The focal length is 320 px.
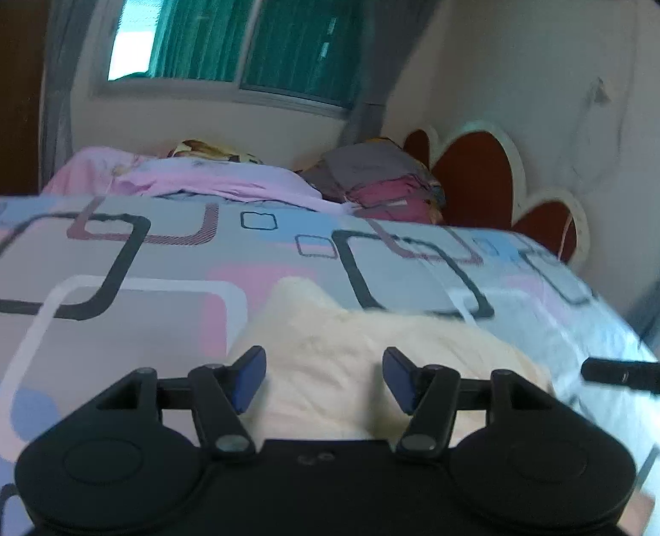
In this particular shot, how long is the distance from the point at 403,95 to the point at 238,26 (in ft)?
3.593

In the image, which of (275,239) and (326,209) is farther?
(326,209)

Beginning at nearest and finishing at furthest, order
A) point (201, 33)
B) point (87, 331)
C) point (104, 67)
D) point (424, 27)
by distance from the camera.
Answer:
1. point (87, 331)
2. point (104, 67)
3. point (201, 33)
4. point (424, 27)

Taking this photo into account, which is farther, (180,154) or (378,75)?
(378,75)

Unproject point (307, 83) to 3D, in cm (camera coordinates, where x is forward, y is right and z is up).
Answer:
(163.7, -13.2, 108.1)

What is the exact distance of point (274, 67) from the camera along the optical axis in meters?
1.529

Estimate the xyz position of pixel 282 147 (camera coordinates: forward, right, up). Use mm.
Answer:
(1756, -279, 706)

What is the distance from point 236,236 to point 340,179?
3.720ft

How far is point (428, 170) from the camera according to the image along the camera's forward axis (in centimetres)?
171.3

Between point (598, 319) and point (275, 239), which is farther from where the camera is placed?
point (598, 319)

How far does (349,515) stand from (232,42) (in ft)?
6.404

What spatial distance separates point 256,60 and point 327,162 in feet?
2.405

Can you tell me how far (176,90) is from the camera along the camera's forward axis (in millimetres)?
1377

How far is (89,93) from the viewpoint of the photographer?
114.9 cm

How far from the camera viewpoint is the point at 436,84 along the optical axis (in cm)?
170.2

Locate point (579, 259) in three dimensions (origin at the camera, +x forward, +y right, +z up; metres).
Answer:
(0.913, 0.926, 0.037)

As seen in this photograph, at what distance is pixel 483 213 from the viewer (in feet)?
4.491

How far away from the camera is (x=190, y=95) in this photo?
142.5cm

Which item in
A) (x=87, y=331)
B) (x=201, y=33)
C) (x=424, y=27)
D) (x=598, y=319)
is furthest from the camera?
(x=424, y=27)

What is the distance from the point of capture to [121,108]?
1.283 meters

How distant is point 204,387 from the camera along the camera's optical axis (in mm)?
83

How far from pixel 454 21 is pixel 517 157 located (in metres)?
1.133

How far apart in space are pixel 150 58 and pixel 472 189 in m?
1.893
